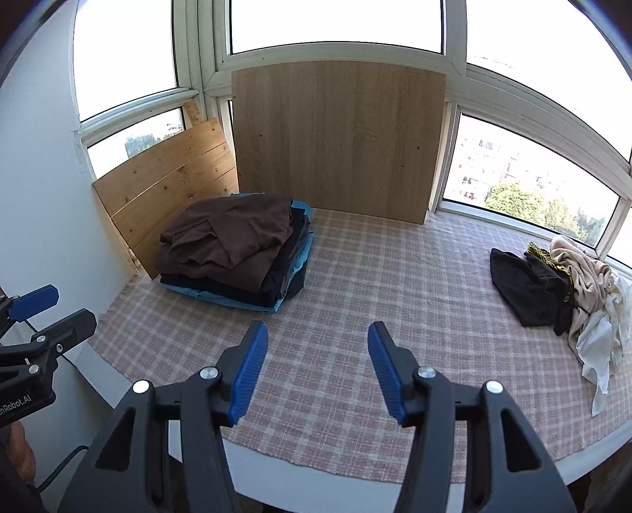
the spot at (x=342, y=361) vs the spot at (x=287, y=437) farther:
The spot at (x=342, y=361).
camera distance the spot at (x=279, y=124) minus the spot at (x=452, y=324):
6 in.
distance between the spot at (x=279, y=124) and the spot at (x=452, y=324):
24 in.
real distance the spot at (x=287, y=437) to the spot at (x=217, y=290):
11 in.
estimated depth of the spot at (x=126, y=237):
16 in.
